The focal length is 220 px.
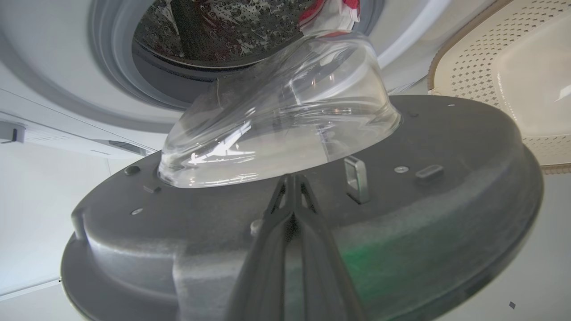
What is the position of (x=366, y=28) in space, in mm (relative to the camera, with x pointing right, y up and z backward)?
(104, 187, -280)

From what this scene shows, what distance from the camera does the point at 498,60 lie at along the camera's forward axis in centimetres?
36.1

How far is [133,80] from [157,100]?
4.8 centimetres

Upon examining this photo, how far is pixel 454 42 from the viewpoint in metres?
0.327

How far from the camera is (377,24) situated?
278mm

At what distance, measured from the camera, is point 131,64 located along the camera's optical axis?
0.243 meters

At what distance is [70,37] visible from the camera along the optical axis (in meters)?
0.190

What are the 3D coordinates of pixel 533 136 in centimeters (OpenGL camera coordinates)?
(44.1, 6.9, -37.0)

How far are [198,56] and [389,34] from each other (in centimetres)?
30.0

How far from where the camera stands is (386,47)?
335 mm

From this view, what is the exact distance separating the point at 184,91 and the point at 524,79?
1.881 feet

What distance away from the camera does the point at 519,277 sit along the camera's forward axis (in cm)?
43.2

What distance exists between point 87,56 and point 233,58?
0.792ft

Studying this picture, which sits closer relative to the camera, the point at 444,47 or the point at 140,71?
the point at 140,71

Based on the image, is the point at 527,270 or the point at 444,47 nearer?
the point at 444,47

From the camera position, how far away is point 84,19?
0.177 meters

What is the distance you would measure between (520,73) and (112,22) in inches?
23.23

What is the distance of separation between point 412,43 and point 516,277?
520 mm

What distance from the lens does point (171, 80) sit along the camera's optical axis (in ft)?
1.055

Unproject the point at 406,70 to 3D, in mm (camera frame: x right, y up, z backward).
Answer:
(226, 195, -407)

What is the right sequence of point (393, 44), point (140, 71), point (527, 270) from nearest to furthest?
point (140, 71)
point (393, 44)
point (527, 270)

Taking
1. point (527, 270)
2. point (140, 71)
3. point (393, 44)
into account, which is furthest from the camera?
point (527, 270)
